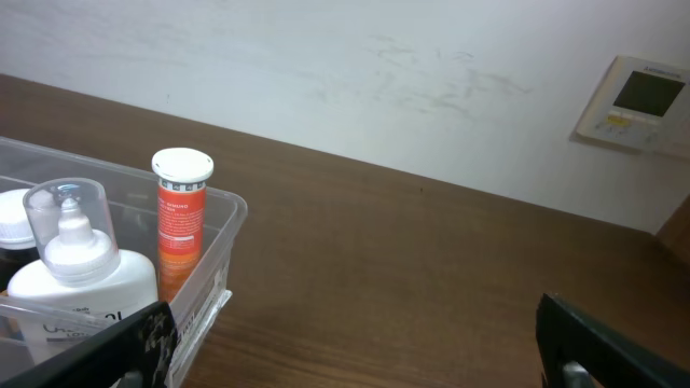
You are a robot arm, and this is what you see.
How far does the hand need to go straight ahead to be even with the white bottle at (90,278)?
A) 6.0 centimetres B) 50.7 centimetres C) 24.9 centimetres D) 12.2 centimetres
A)
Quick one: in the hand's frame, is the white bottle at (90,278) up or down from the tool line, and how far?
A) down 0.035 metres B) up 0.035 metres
A)
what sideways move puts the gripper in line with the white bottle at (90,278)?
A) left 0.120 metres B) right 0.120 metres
A)
